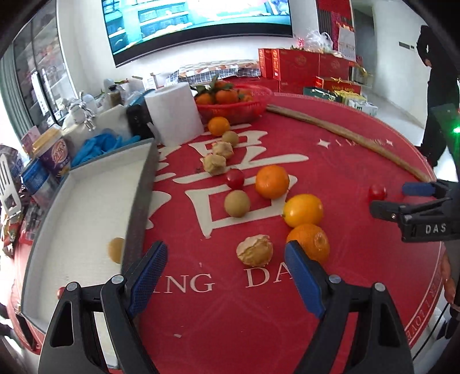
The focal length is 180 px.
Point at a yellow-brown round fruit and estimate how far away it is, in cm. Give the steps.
Location: (237, 204)
Opposite edges: (237, 190), (237, 217)
Span in the image = 217 - 190 = 27 px
True span ≈ 2.6 cm
Depth = focal length * true span / span in the image = 180 * 2.6 / 27 = 17.3 cm
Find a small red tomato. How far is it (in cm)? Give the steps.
Location: (235, 177)
Opposite edges: (226, 179), (244, 179)
Span in the image = 244 - 226 = 18 px
True span ≈ 2.0 cm
Depth = focal length * true span / span in the image = 180 * 2.0 / 18 = 20.0 cm
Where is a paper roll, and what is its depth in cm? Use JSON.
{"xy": [171, 107], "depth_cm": 24.4}
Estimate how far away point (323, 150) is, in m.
0.237
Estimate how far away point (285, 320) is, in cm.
10.5
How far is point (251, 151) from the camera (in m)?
0.251
